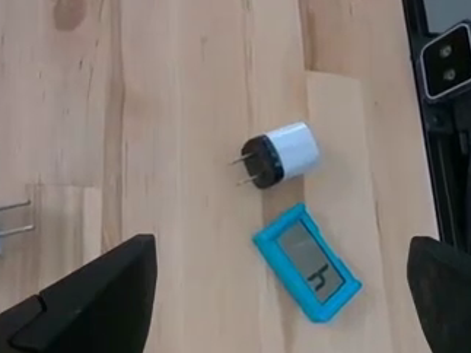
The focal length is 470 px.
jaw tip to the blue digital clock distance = 175 mm
